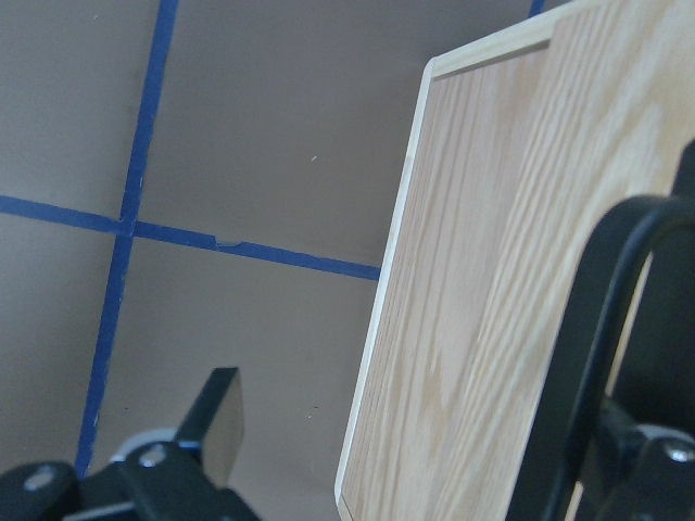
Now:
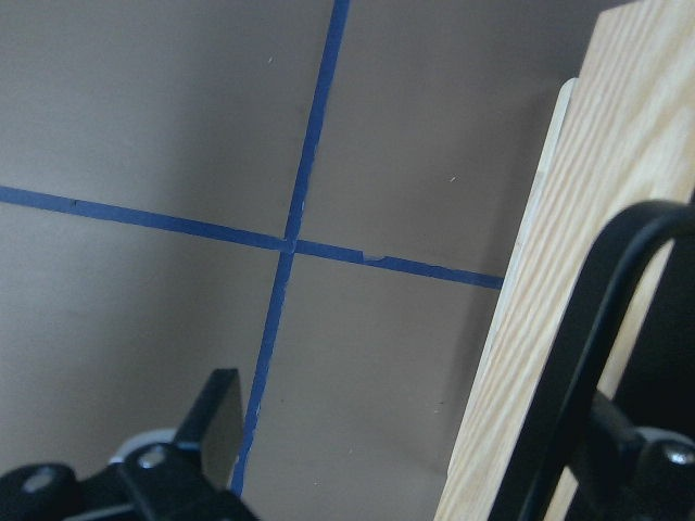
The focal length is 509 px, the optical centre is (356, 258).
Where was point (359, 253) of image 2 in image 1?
[211, 238]
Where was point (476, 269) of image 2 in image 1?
[345, 258]
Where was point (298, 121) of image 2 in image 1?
[131, 86]
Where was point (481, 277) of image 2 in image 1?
[352, 266]
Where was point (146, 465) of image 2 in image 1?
on the gripper
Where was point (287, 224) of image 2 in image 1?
[123, 203]
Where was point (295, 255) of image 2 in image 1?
[135, 239]
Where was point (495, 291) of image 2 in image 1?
[368, 282]
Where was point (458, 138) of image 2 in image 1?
[318, 113]
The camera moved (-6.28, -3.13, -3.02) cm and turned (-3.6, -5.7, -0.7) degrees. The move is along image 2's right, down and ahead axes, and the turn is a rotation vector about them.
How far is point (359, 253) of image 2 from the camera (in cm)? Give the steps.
In image 1: (211, 238)
Lens distortion: small
Without the rotation = (211, 238) rotated by (3.6, 5.7, 0.7) degrees = (264, 205)
Parallax in x = 264 - 359 = -95 px
Pixels from centre = 264 - 356 = -92 px
Depth = (focal length * move right - pixels from centre * move ahead) / parallax = (509 * (-6.28) - (-92) * (-3.02)) / (-95) = (-3196.52 - 277.84) / (-95) = -3474.36 / (-95) = 36.6 cm
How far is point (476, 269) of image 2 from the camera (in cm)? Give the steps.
In image 1: (345, 258)
Lens distortion: small
Without the rotation = (345, 258) rotated by (3.6, 5.7, 0.7) degrees = (396, 226)
Parallax in x = 396 - 476 = -80 px
Pixels from centre = 396 - 356 = 40 px
Depth = (focal length * move right - pixels from centre * move ahead) / parallax = (509 * (-6.28) - 40 * (-3.02)) / (-80) = (-3196.52 - (-120.8)) / (-80) = -3075.72 / (-80) = 38.4 cm
